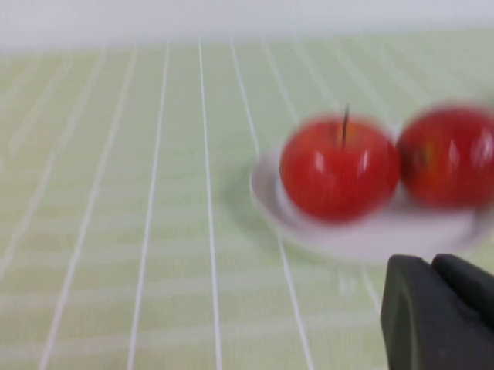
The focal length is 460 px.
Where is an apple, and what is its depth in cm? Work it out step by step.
Pixel: (340, 162)
Endpoints: (282, 184), (397, 150)
Apparent span = √((397 - 282)² + (184 - 150)²) = 120 px
Physical span ≈ 7.7 cm
Distance from the camera = focal length × physical span / apparent span = 460 × 7.7 / 120 = 29.5 cm
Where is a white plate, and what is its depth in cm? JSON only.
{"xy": [404, 227], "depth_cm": 32.9}
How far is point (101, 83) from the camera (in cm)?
59.5
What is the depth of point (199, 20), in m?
0.701
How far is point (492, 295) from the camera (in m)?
0.089
